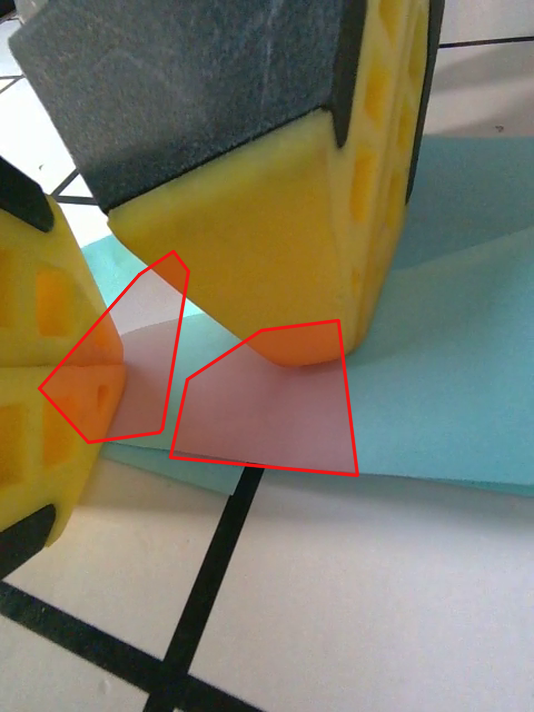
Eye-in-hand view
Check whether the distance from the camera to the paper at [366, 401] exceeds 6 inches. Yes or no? No.
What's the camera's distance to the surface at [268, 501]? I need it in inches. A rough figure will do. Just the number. 3
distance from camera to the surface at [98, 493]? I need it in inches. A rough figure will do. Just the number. 3
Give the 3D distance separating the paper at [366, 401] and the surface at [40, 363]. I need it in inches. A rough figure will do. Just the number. 2
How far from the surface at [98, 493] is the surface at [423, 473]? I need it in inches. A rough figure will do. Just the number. 2
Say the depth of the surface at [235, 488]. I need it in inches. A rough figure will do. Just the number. 3
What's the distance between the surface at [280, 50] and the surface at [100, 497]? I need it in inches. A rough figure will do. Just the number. 3
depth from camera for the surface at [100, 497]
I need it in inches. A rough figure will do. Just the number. 3
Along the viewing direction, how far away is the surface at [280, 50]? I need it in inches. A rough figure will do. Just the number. 2
